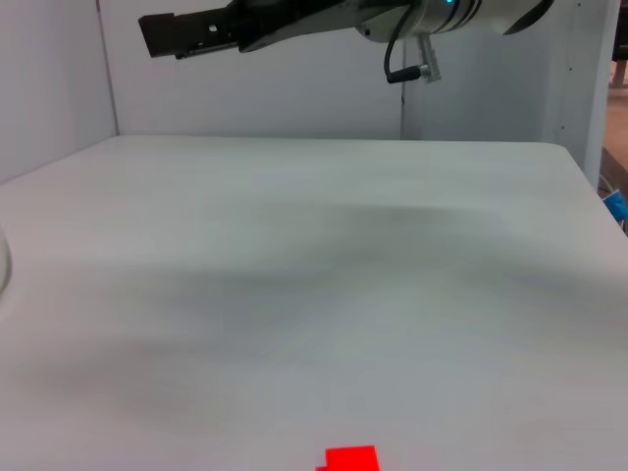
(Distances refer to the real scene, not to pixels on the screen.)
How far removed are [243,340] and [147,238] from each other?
0.188 meters

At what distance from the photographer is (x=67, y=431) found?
27.1 cm

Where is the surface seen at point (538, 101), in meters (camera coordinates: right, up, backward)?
(0.309, 0.185, -0.808)

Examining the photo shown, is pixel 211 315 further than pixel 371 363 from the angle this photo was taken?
Yes

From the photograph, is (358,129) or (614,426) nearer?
(614,426)

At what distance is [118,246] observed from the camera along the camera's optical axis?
1.562 ft

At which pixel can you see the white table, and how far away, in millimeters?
(324,265), 429 millimeters

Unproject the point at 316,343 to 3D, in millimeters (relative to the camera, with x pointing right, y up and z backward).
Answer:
(5, -58, -333)

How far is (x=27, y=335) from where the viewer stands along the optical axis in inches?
13.91

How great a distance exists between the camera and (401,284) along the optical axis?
0.399m

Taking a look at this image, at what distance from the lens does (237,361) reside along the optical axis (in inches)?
12.53

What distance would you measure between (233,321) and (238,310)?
0.013 metres

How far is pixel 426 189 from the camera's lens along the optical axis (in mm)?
585

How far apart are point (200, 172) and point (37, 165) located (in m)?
0.196

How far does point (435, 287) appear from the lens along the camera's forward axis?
393mm

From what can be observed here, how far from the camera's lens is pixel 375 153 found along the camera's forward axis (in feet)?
2.400

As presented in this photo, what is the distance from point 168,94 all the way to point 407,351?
0.629 meters

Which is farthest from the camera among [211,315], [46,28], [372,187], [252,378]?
[46,28]

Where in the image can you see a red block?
[352,457]
